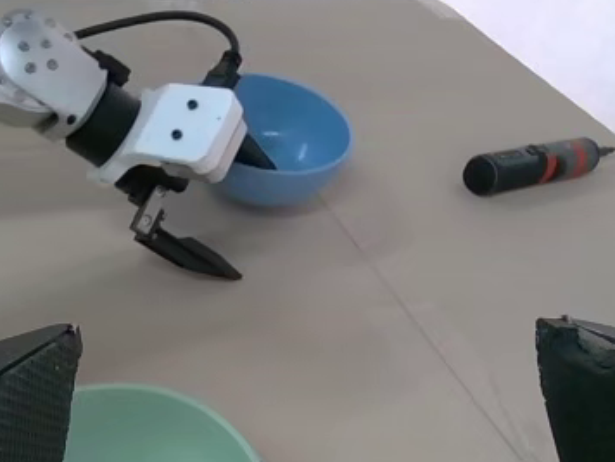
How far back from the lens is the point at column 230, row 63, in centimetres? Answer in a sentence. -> The distance from the camera to the point at column 230, row 63 comes out to 42.5 cm.
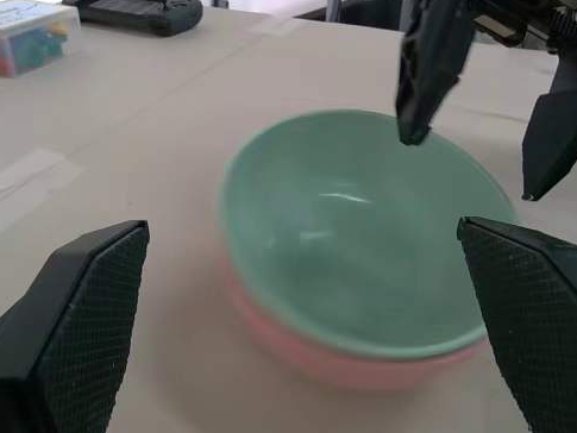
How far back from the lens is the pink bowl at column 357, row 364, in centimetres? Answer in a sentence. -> The distance from the camera to the pink bowl at column 357, row 364 comes out to 18.6 cm.
